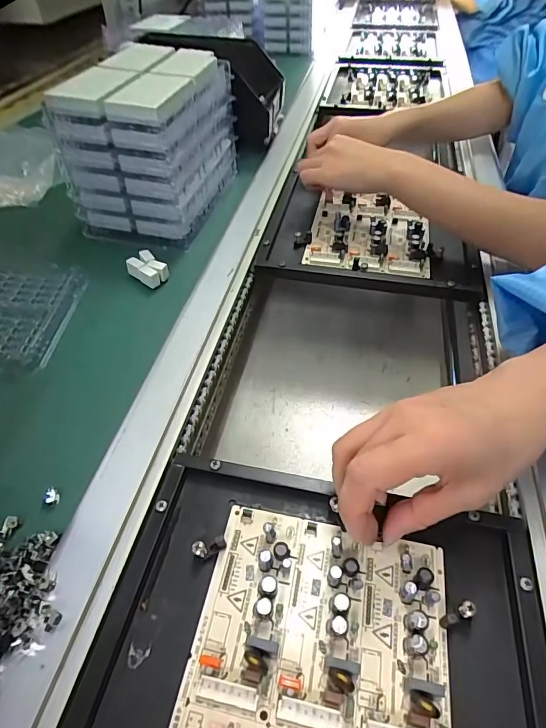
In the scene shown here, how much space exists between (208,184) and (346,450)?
375 millimetres

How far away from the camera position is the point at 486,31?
134.6 cm

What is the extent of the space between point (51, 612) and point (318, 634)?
0.149 meters

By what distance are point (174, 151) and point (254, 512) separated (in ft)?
1.101

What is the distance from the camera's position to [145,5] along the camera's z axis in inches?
43.57

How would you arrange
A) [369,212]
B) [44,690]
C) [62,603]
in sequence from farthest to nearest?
[369,212] → [62,603] → [44,690]

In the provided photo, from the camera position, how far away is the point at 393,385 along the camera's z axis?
1.569 ft

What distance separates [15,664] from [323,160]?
475 millimetres

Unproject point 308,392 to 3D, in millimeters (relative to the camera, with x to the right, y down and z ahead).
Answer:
(41, 33, 485)

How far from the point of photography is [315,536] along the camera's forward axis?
0.886 feet

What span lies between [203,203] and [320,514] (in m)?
0.375

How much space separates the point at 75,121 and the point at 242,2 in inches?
28.32

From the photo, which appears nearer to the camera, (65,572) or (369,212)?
(65,572)

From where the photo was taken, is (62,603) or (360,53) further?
(360,53)

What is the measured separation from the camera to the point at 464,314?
45.7cm

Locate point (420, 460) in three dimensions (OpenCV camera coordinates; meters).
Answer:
(0.073, 0.048, 0.210)

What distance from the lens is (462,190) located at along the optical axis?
1.306ft

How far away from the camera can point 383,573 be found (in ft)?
0.840

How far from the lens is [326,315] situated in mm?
566

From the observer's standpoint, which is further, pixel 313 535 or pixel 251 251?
pixel 251 251

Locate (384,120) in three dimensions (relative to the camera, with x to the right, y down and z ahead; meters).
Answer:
(0.136, -0.298, 0.516)

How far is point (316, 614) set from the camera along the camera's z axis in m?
0.242

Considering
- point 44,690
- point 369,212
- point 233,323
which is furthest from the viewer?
point 369,212
